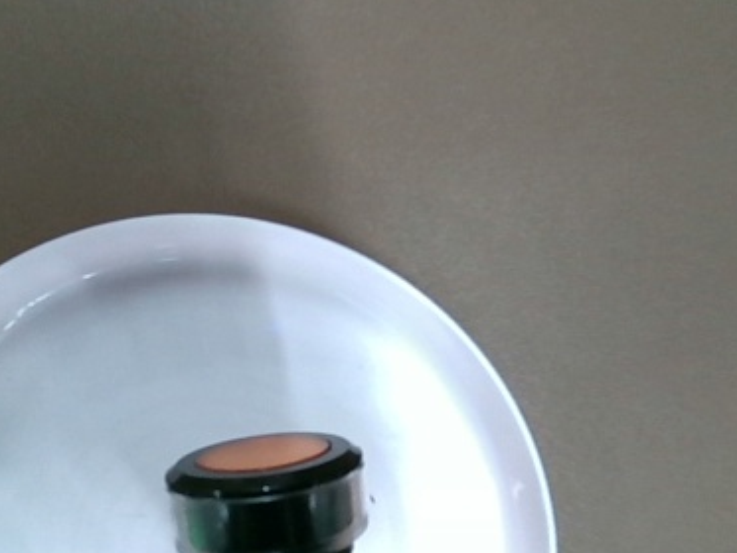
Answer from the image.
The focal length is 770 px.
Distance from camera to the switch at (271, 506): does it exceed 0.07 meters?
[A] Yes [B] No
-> A
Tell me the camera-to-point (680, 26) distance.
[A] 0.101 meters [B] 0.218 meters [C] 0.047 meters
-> B
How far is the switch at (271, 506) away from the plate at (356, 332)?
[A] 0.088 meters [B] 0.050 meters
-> A
